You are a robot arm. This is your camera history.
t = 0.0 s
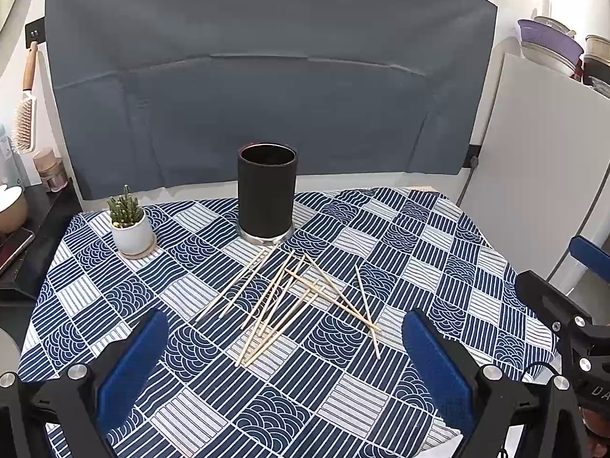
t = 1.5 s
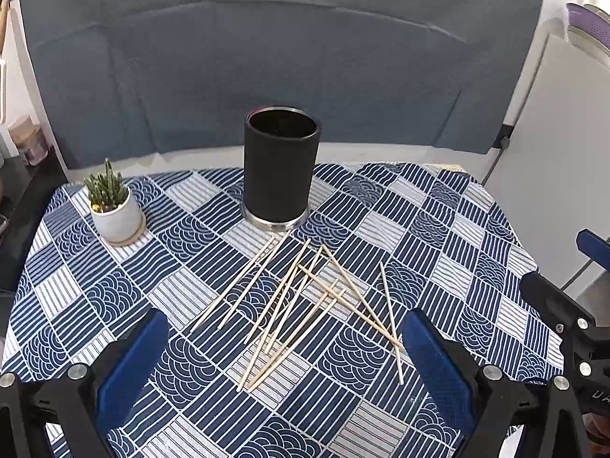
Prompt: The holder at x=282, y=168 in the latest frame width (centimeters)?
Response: It measures about 9.8 centimetres.

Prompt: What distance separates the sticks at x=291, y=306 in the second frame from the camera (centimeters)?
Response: The sticks at x=291, y=306 in the second frame sits about 37.1 centimetres away.

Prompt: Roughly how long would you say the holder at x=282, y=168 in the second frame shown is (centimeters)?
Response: About 19.6 centimetres, I think.

